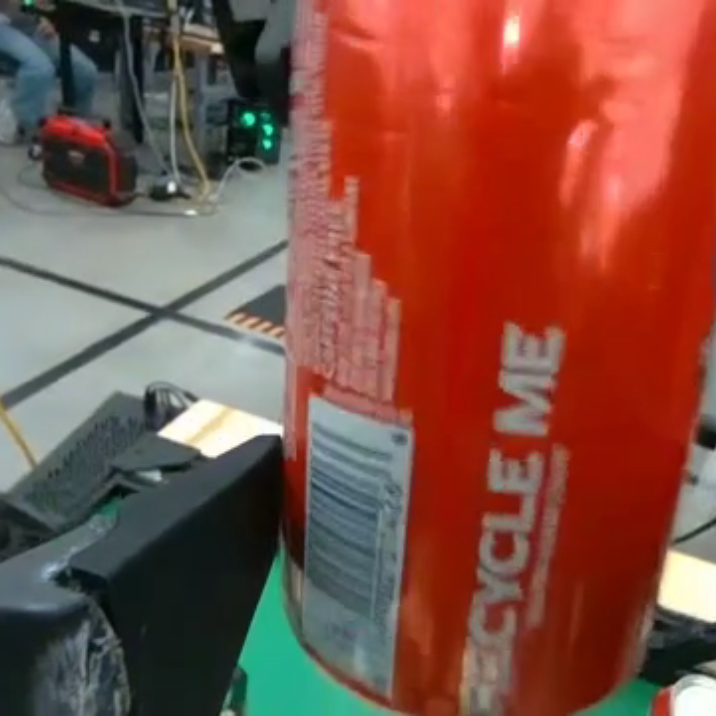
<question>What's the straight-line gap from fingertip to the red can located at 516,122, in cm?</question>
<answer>~6.3 centimeters</answer>
